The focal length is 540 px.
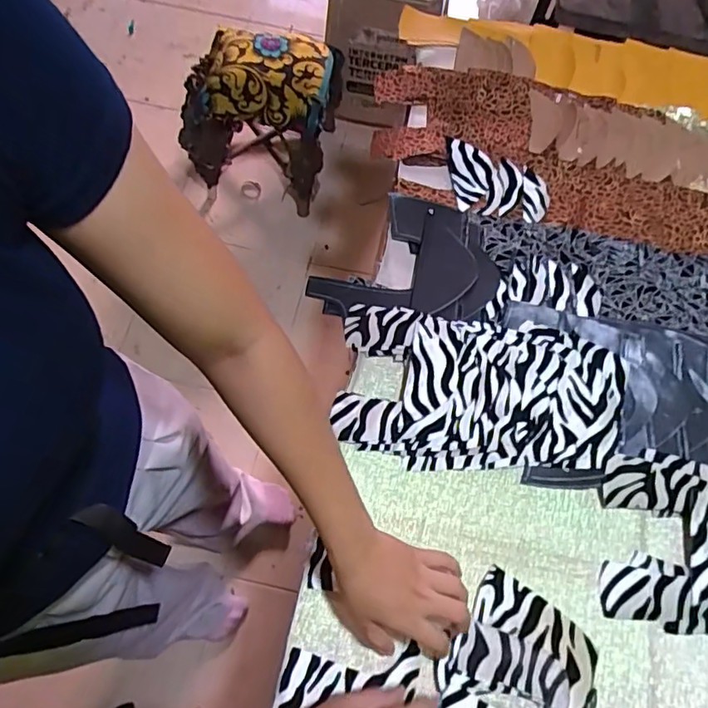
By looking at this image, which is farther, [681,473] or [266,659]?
[266,659]

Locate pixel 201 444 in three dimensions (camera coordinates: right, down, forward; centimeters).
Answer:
(-19.5, 11.5, 69.4)

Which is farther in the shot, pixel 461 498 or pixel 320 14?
pixel 320 14

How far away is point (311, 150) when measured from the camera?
134.9cm

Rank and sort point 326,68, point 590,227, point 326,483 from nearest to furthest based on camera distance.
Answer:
1. point 326,483
2. point 590,227
3. point 326,68

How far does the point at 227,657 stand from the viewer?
44.28 inches

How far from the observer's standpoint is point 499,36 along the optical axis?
0.776 m

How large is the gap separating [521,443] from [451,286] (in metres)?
0.191

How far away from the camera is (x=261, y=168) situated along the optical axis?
1.600 metres

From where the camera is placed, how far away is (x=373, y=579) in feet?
1.436

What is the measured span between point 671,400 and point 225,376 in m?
0.473

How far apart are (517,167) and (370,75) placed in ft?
3.239

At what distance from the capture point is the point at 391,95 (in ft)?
2.479

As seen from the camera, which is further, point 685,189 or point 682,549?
point 685,189

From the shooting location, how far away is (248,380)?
0.375 metres

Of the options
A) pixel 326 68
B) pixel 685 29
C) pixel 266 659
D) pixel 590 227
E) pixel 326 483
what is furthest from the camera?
pixel 326 68

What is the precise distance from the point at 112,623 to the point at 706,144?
938 millimetres

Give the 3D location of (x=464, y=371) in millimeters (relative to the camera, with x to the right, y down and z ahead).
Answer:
(117, 18, 575)

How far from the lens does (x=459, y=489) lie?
22.04 inches

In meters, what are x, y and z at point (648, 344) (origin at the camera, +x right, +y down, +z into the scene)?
(0.323, -0.010, 0.596)

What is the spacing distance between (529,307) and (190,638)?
39.83 inches

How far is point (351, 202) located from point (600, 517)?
1.237m

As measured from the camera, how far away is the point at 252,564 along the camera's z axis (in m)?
1.233
